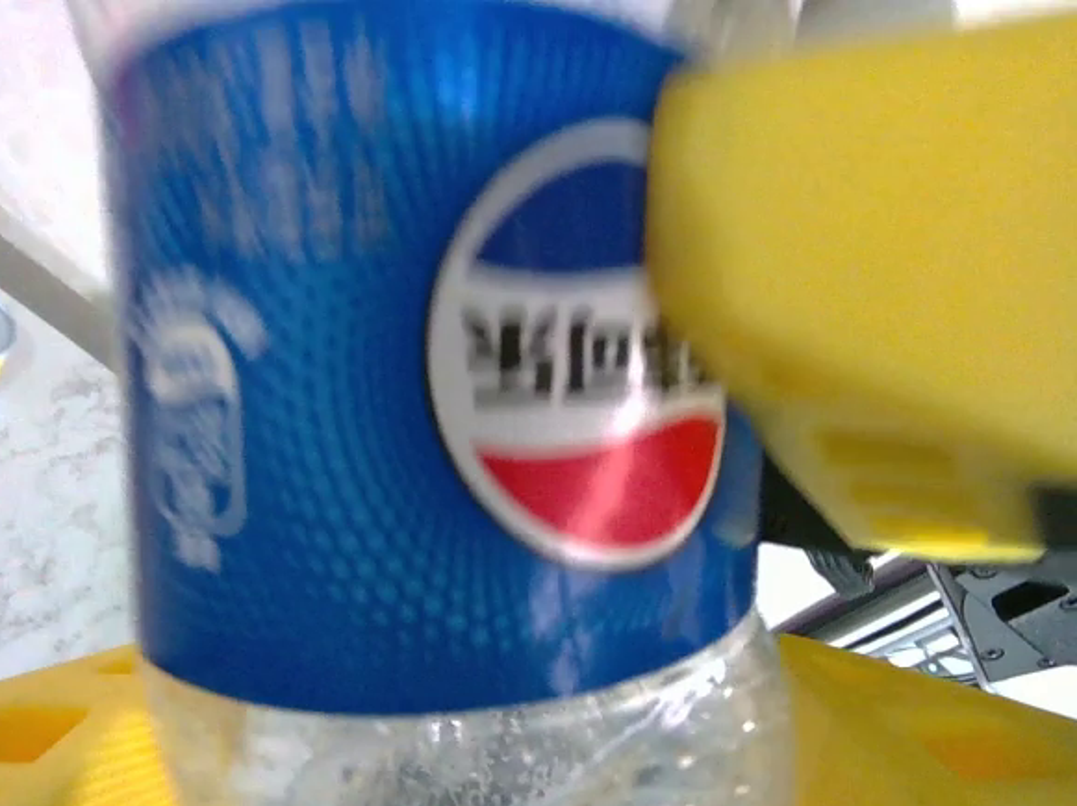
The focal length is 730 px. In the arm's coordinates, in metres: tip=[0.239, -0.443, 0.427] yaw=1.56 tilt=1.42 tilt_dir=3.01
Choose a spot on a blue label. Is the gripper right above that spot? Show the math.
Blue label: at (440, 480)
Going straight down, the gripper lands at: (488, 667)
Offset right in the picture ≈ -0.037 m
Offset up in the picture ≈ -0.022 m (measured parallel to the ground, though from here the point appears above the landing spot)
Picture right, in the arm's axes = (cos(yaw), sin(yaw)) = (cos(1.56), sin(1.56)) = (0.011, 1.000)
Picture up, in the arm's axes = (-sin(yaw), cos(yaw)) = (-1.000, 0.011)
Move = offset right · picture right + offset up · picture up = -0.037 · (0.011, 1.000) + (-0.022) · (-1.000, 0.011) = (0.022, -0.037) m
Goal = tip + move = (0.239, -0.443) + (0.022, -0.037) = (0.261, -0.480) m
Length of the move = √(0.022² + (-0.037)²) = 0.043 m
Lined up (within 0.02 m)? 0.043 ≥ 0.02, so no
